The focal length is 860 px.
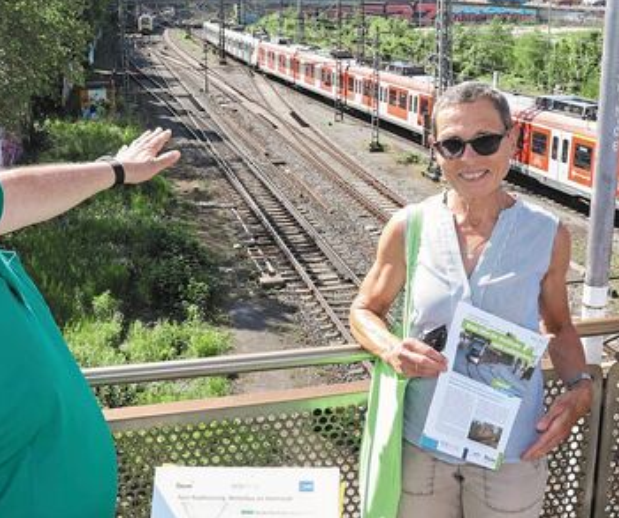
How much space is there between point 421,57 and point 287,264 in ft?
138

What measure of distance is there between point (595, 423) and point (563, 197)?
69.1ft

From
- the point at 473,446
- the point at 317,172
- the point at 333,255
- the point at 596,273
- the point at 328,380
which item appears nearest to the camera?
the point at 473,446

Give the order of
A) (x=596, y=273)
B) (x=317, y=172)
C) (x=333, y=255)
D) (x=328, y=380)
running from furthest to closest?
(x=317, y=172), (x=333, y=255), (x=328, y=380), (x=596, y=273)

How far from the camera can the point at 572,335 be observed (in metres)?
2.76

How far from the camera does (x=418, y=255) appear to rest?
2.62 m

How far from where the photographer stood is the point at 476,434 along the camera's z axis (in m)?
2.49

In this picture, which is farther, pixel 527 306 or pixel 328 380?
pixel 328 380

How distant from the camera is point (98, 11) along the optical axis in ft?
170

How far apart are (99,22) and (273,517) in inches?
2264

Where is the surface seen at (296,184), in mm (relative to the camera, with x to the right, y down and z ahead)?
(-359, -2095, 24296)

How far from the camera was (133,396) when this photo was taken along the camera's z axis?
11649 mm

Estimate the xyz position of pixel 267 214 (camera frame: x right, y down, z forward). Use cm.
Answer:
(-101, -110, 2143)

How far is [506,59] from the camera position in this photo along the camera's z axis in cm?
5131

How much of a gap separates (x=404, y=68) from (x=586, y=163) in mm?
13401

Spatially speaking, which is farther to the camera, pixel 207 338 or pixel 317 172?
pixel 317 172

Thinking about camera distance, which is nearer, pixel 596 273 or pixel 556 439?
pixel 556 439

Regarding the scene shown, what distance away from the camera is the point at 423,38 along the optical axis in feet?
206

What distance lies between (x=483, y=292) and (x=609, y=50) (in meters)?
1.61

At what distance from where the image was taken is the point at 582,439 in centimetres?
310

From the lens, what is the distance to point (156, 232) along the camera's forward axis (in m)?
18.9

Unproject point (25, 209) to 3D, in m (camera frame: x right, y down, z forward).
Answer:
(-0.80, -0.14, 2.52)

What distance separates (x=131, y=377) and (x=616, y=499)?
1.86m
